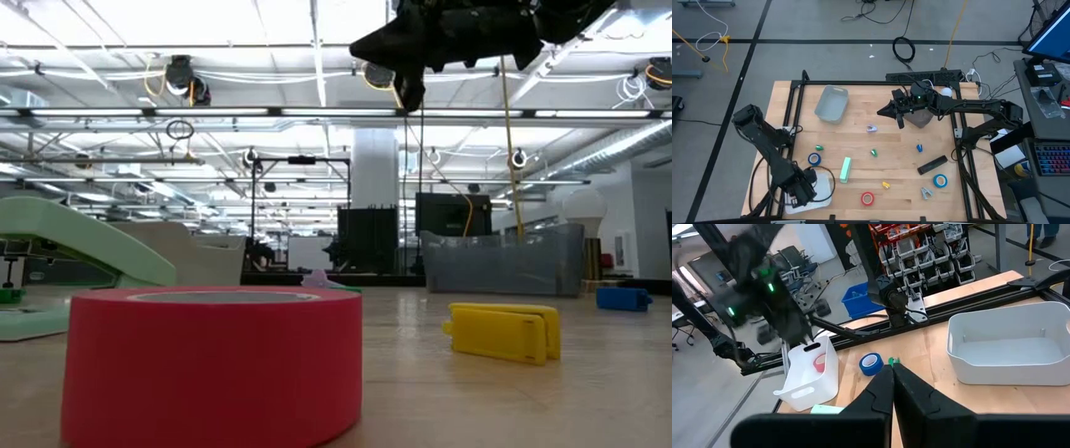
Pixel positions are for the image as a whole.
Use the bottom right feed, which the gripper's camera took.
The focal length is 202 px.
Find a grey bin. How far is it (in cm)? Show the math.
Location: (1008, 348)
Edges: (1008, 306), (1008, 384)
Apparent size = 384 - 306 = 78 px
Real size ≈ 15.1 cm
Distance from the camera = focal length * real size / apparent size = 202 * 15.1 / 78 = 39.1 cm
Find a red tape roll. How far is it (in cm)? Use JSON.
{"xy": [819, 362], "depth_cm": 60.1}
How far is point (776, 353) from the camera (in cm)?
78.7
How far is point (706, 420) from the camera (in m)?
2.243
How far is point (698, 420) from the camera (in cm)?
229.8
